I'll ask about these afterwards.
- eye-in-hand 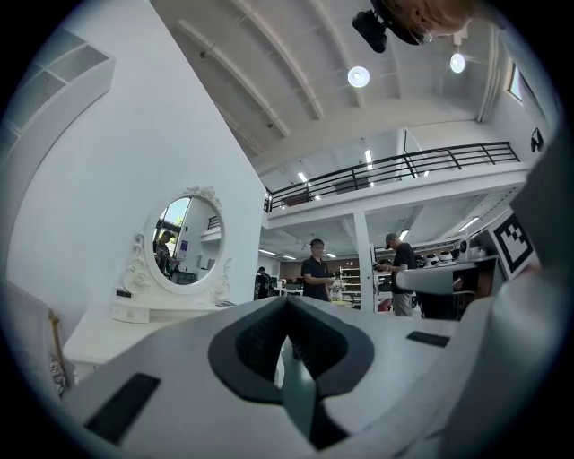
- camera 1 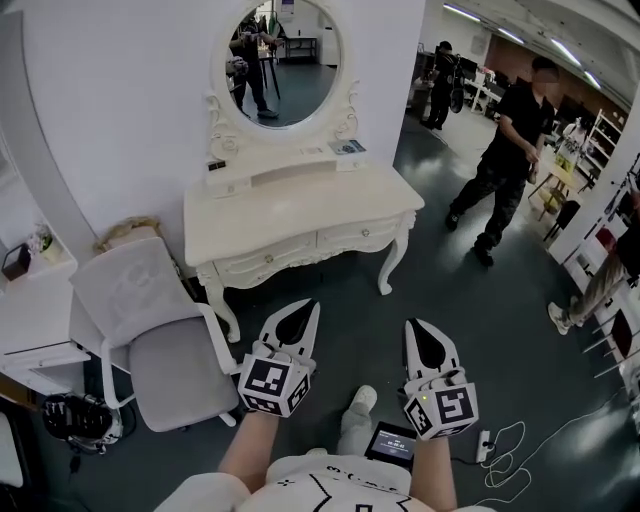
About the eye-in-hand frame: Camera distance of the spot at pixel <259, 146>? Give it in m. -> 5.02 metres
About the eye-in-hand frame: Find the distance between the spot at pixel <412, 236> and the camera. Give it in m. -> 3.45 metres
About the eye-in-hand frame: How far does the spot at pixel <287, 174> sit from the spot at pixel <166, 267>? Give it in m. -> 5.53 metres
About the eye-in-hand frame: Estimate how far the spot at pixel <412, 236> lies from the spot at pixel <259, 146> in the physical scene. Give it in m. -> 6.49 metres
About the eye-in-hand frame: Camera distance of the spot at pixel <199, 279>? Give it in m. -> 0.75 metres
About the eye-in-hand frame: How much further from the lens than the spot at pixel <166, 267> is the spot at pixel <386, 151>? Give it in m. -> 3.44 metres
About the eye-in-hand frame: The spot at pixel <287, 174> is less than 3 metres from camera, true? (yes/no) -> no
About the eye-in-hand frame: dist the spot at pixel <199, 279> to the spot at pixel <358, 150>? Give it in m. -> 5.80 metres
